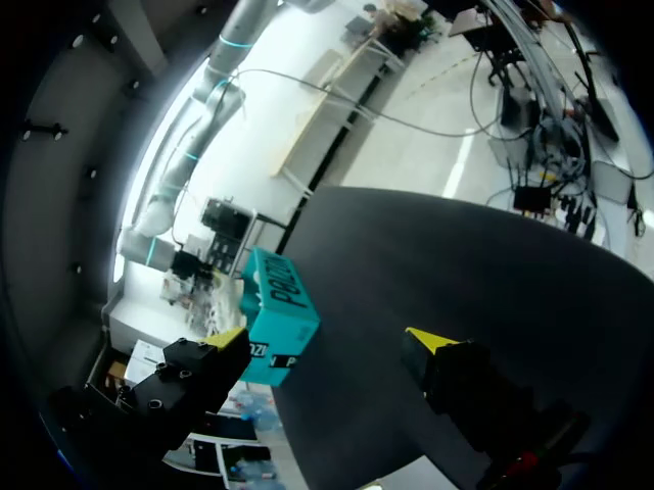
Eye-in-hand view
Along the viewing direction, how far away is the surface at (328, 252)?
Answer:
63.2 centimeters
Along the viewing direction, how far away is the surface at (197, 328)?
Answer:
298.1 centimeters
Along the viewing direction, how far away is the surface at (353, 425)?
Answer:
30.6 centimeters
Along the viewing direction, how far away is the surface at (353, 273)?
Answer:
50.0 centimeters
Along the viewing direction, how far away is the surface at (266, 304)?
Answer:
46.8 centimeters
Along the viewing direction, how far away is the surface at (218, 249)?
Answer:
260.9 centimeters
